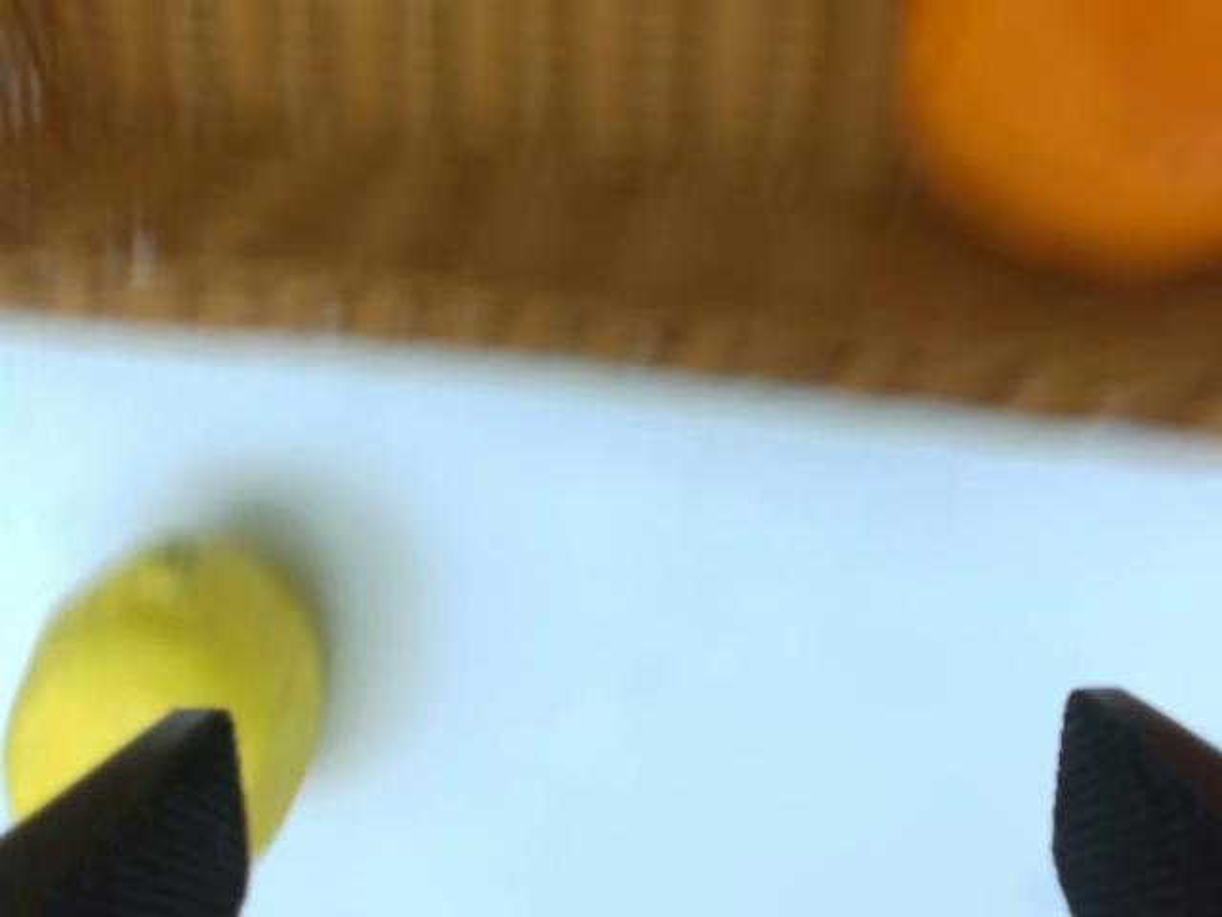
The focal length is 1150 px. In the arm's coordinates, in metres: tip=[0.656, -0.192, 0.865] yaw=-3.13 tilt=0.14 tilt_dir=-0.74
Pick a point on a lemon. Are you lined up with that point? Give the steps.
Lemon: pixel (163, 677)
Spot straight below the gripper: (691, 401)
Offset right in the image ≈ -0.112 m
Offset up in the image ≈ -0.053 m
Image right, in the arm's axes = (cos(yaw), sin(yaw)) = (cos(-3.13), sin(-3.13)) = (-1.000, -0.012)
Image up, in the arm's axes = (-sin(yaw), cos(yaw)) = (0.012, -1.000)
Move = offset right × image right + offset up × image up = -0.112 × (-1.000, -0.012) + (-0.053) × (0.012, -1.000) = (0.111, 0.054) m
Target = tip + move = (0.656, -0.192) + (0.111, 0.054) = (0.767, -0.138) m
Length of the move = √(0.111² + 0.054²) = 0.123 m
Lined up (within 0.02 m)? 0.123 ≥ 0.02, so no
